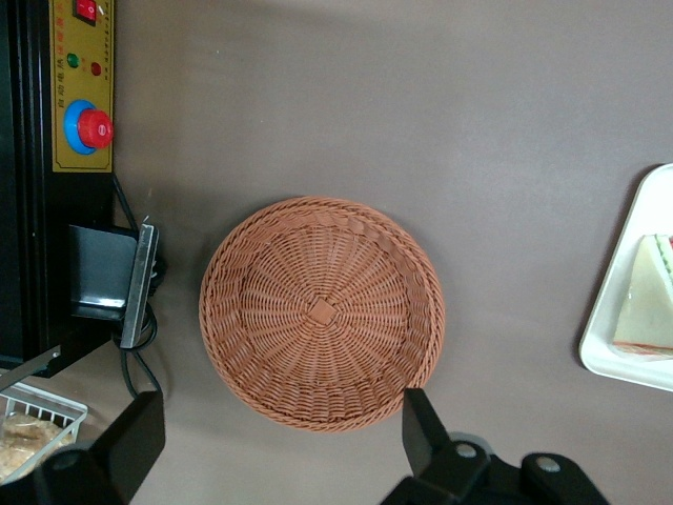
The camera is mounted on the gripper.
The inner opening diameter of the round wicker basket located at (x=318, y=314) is 27.2 cm.
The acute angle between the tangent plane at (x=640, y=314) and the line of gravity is 7°.
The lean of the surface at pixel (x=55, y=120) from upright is 3°.
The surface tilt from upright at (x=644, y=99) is 90°.
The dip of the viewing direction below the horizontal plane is 78°.
